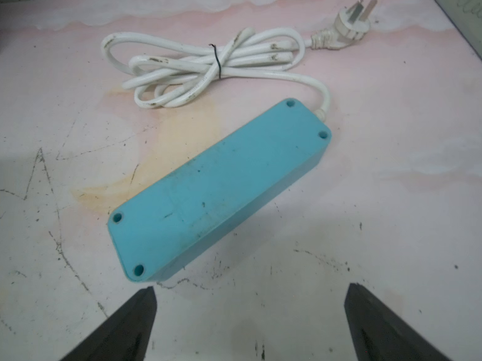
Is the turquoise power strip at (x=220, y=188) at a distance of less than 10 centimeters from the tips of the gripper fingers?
yes
